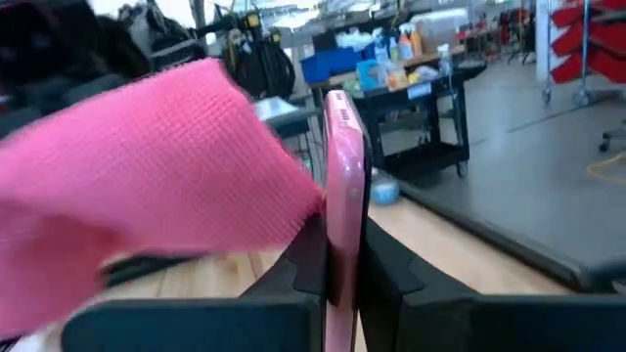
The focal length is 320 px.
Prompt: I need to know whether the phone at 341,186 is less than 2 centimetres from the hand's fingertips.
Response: no

